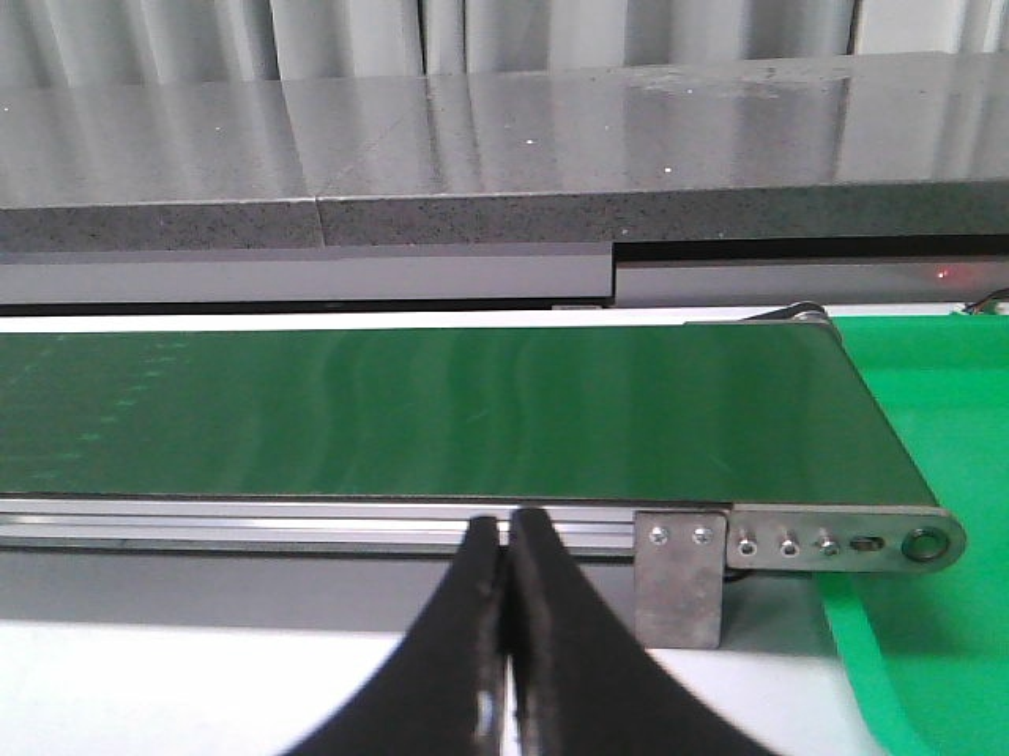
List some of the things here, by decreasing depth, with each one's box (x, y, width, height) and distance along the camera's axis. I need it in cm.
- dark green panel: [0, 323, 932, 181]; 33.8 cm
- bright green mat: [820, 317, 189, 439]; 30.1 cm
- metal bracket: [634, 510, 93, 139]; 29.4 cm
- silver metal rail: [0, 495, 966, 78]; 28.1 cm

